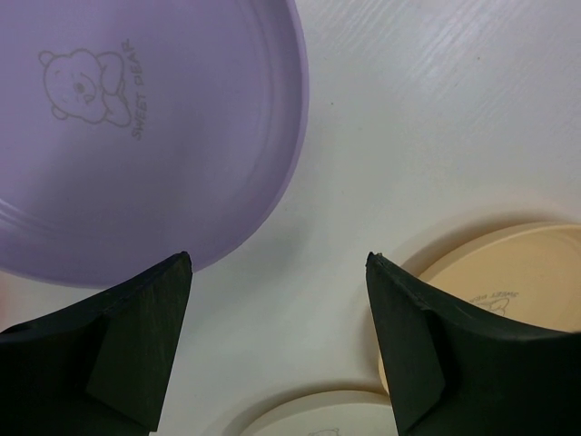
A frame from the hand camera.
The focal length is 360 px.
Which side should I shove the pale yellow plate at (519, 272) from, left or right, so it slides out of the frame across the closer side edge?
Left.
Would taping a card over the left half of the image leave the lavender plate at (154, 113) mostly uncovered?
No.
If an object at the centre and the lavender plate at (154, 113) were listed from left to right, would the lavender plate at (154, 113) be listed after or before the centre object?
Before.
